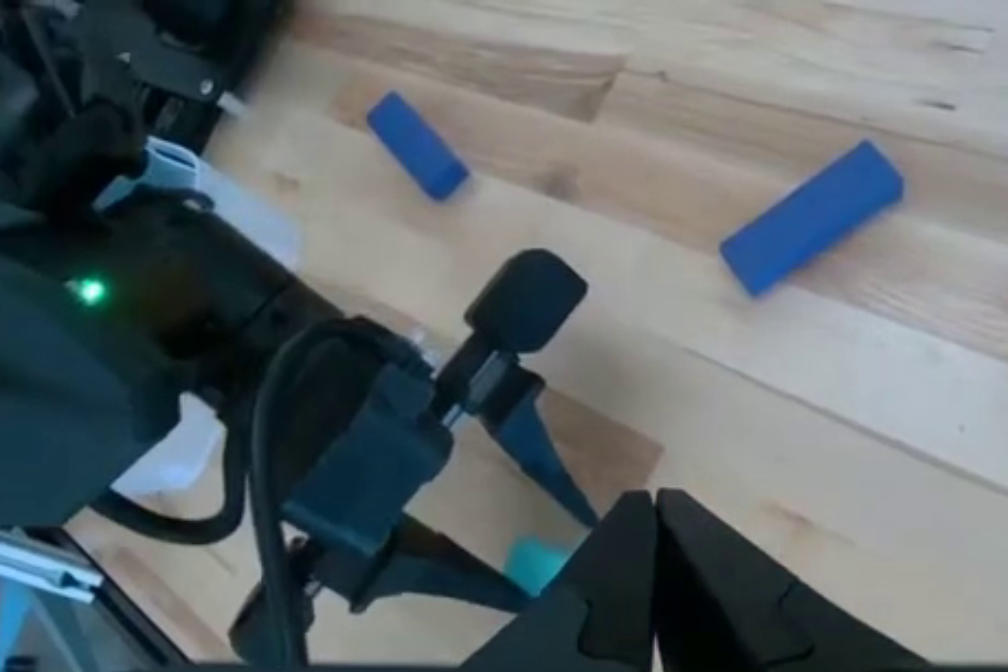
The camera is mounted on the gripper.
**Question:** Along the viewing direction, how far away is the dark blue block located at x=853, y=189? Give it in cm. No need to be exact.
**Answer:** The depth is 29 centimetres.

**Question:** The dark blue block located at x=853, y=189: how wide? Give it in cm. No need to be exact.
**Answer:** My estimate is 3 centimetres.

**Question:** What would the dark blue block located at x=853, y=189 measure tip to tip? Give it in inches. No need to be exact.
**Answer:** I make the dark blue block located at x=853, y=189 about 3 inches.

